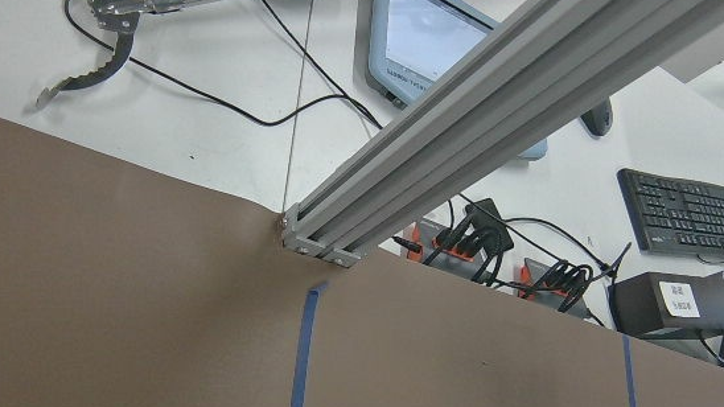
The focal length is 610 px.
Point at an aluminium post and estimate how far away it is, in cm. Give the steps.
Position in the image: (474, 110)
Edge pixels: (498, 28), (561, 126)
Size in the image = √((561 - 498)² + (126 - 28)²) = 117 px
Actual size ≈ 6.4 cm
Depth = focal length · actual size / size in the image = 610 · 6.4 / 117 = 33.4 cm
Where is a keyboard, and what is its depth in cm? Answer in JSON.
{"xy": [694, 208], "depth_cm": 109.4}
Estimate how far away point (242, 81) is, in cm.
66.4
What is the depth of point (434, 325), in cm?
55.2
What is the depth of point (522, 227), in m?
0.839
